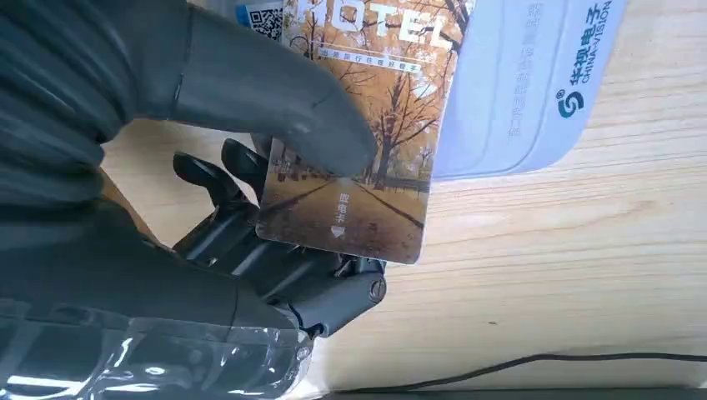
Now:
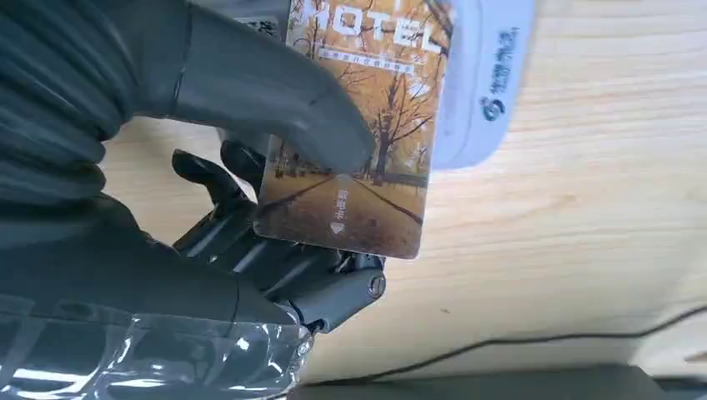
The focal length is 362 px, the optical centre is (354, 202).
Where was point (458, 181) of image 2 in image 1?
[514, 184]
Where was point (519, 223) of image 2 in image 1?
[584, 232]
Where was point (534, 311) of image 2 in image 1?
[594, 327]
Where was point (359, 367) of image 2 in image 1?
[395, 375]
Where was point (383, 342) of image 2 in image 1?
[422, 351]
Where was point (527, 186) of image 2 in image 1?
[596, 190]
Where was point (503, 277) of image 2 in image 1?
[560, 290]
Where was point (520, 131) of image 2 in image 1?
[593, 127]
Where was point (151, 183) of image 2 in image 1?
[181, 184]
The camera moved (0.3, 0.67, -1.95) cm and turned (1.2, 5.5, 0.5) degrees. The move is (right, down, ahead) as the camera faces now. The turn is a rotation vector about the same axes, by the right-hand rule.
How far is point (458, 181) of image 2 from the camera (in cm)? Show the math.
Same point in image 1: (514, 184)
Lens distortion: small
Without the rotation = (514, 184) rotated by (-1.2, -5.5, -0.5) degrees = (474, 191)
Shift in x = 474 - 458 = 16 px
Pixels from centre = 474 - 354 = 120 px
Depth = (focal length * move right - pixels from centre * move ahead) / shift = (362 * 0.3 - 120 * (-1.95)) / 16 = (108.6 - (-234)) / 16 = 342.6 / 16 = 21.4 cm
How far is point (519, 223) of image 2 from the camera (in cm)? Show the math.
Same point in image 1: (584, 232)
Lens distortion: small
Without the rotation = (584, 232) rotated by (-1.2, -5.5, -0.5) degrees = (539, 236)
Shift in x = 539 - 519 = 20 px
Pixels from centre = 539 - 354 = 185 px
Depth = (focal length * move right - pixels from centre * move ahead) / shift = (362 * 0.3 - 185 * (-1.95)) / 20 = (108.6 - (-360.75)) / 20 = 469.35 / 20 = 23.5 cm
